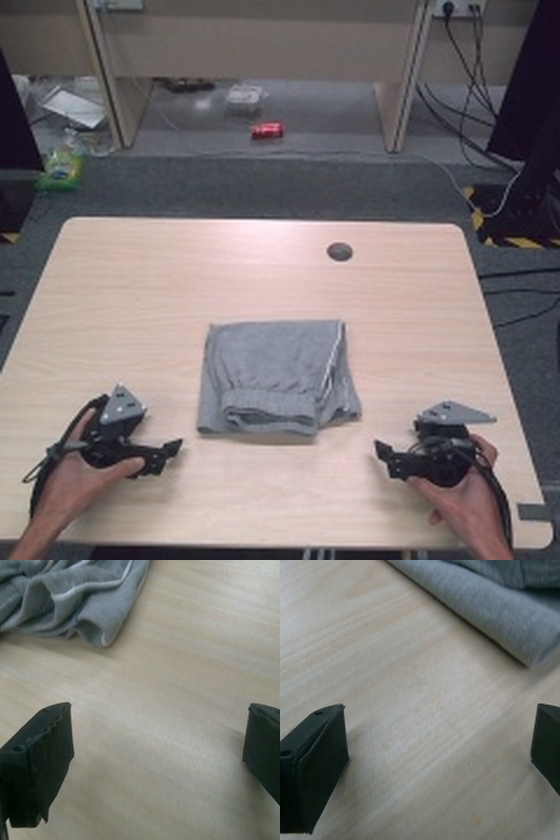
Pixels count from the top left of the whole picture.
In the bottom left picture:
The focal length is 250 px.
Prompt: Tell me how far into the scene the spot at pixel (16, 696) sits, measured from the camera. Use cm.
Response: About 14.4 cm

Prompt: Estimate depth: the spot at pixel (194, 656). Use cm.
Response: About 14.1 cm

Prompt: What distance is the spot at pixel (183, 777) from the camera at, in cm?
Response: About 11.4 cm

